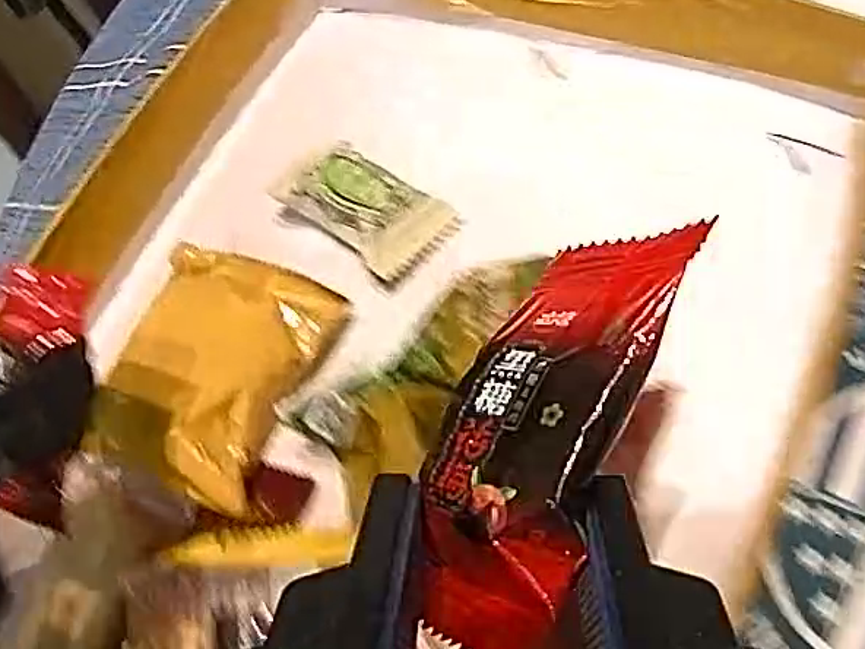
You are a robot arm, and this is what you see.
Compute the real length of the red candy packet at (545, 399). Tell me briefly.
Answer: 5.9 centimetres.
